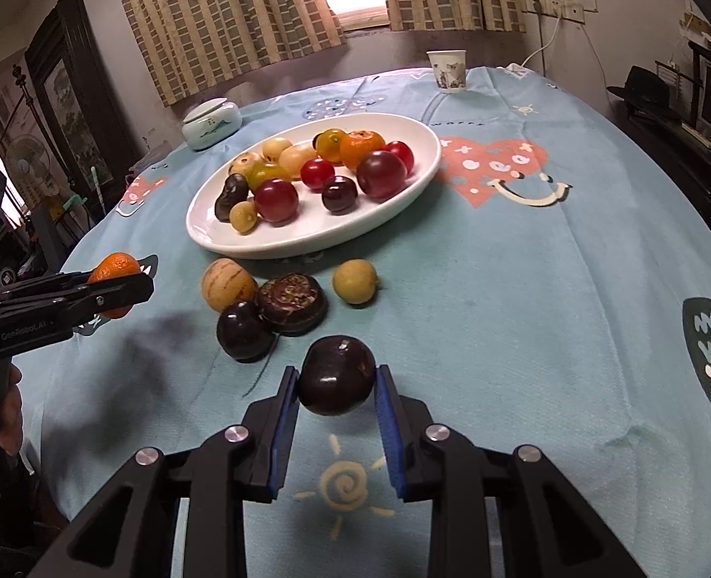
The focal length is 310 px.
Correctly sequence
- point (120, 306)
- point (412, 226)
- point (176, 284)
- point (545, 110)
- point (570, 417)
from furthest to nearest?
point (545, 110) > point (176, 284) > point (412, 226) > point (120, 306) > point (570, 417)

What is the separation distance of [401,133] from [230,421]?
31.3cm

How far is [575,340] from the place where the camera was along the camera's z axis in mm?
136

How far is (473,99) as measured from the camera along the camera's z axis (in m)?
0.410

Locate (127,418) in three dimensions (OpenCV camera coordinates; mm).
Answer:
(-160, 91, 160)

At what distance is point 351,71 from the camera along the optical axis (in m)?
1.001

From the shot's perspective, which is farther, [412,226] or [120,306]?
[412,226]

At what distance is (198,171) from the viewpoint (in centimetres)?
44.9

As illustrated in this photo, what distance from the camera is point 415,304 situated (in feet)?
0.596

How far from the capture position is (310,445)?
13.7 centimetres

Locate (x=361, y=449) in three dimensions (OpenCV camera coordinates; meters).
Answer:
(0.003, 0.075, 0.131)

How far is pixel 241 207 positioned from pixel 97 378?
0.204 m

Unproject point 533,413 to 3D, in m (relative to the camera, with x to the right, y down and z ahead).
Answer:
(0.085, 0.058, 0.120)

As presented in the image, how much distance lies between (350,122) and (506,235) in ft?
0.817

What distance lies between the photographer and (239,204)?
0.256 meters

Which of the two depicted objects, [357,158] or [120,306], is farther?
[357,158]

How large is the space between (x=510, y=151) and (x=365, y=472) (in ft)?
1.050

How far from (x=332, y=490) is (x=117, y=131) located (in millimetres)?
1910

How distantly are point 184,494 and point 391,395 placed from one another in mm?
70

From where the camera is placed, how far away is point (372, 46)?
0.907m

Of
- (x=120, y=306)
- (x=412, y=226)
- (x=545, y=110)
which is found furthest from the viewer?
(x=545, y=110)

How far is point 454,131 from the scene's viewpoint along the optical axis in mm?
332

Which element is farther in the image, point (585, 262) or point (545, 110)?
point (545, 110)
